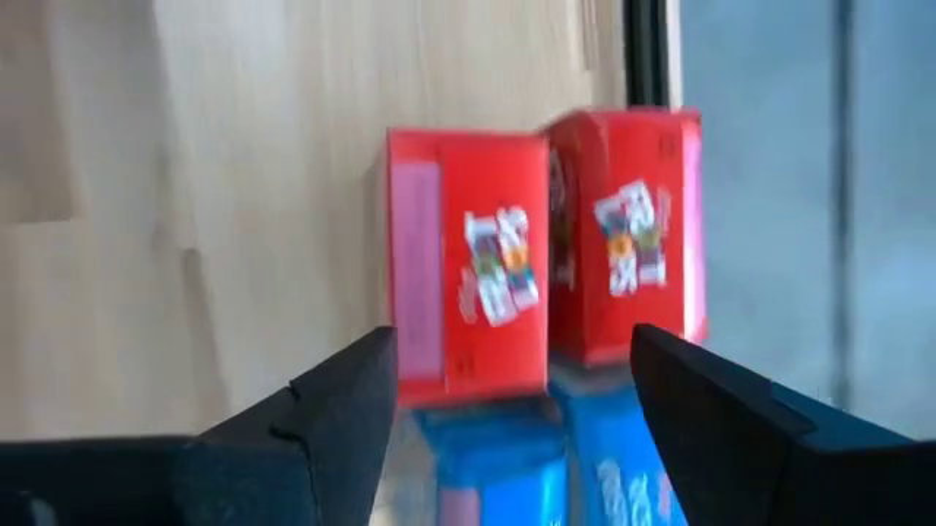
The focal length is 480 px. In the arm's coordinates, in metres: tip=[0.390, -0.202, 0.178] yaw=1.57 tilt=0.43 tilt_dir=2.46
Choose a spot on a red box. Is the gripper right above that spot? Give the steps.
Red box: pixel (625, 192)
Where the gripper would land: (498, 332)
Offset right in the image ~ 0.036 m
Offset up in the image ~ 0.038 m
Image right, in the arm's axes = (cos(yaw), sin(yaw)) = (cos(1.57), sin(1.57)) = (0.001, 1.000)
Image up, in the arm's axes = (-sin(yaw), cos(yaw)) = (-1.000, 0.001)
Move = offset right * image right + offset up * image up = 0.036 * (0.001, 1.000) + 0.038 * (-1.000, 0.001) = (-0.038, 0.036) m
Target = tip + move = (0.390, -0.202) + (-0.038, 0.036) = (0.352, -0.166) m
Length of the move = sqrt((-0.038)**2 + 0.036**2) = 0.052 m
Lined up (within 0.02 m)? 0.052 >= 0.02, so no
